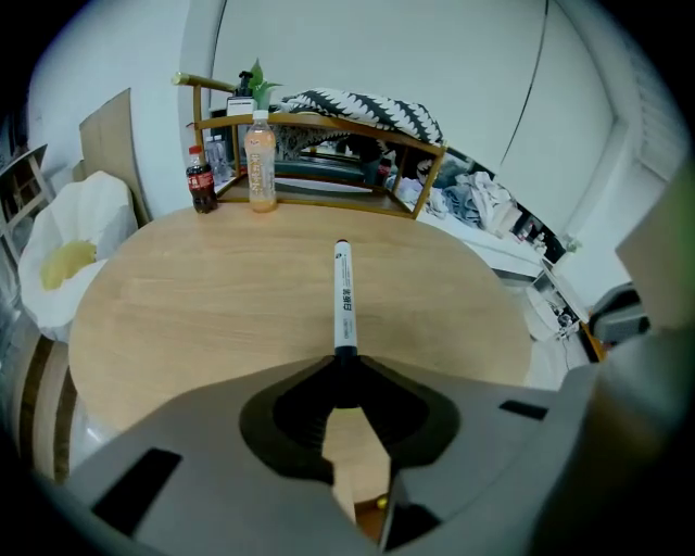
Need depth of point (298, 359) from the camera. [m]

0.163 metres or so.

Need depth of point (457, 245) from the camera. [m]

0.450 metres or so.

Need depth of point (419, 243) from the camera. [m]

0.397 metres or so.

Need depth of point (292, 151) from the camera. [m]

0.535 metres or so.

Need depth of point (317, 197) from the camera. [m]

0.569 metres or so.

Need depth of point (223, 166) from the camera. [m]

0.616 metres or so.

